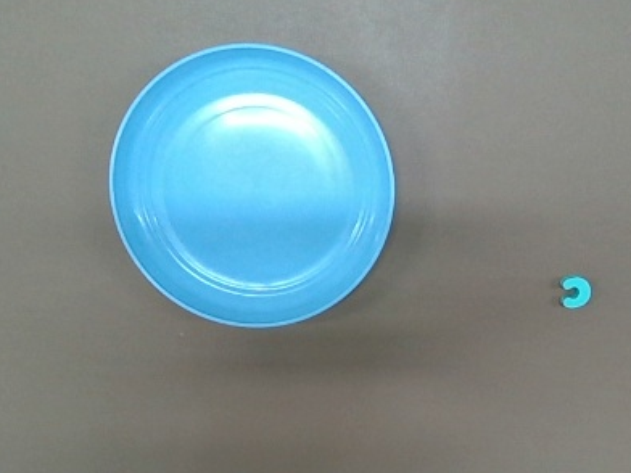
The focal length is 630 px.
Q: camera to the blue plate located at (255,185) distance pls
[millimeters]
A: 462
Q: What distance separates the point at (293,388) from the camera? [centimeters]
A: 49.6
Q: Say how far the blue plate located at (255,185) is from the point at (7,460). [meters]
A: 0.312
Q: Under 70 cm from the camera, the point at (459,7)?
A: Yes.
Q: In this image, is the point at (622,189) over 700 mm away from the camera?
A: No.
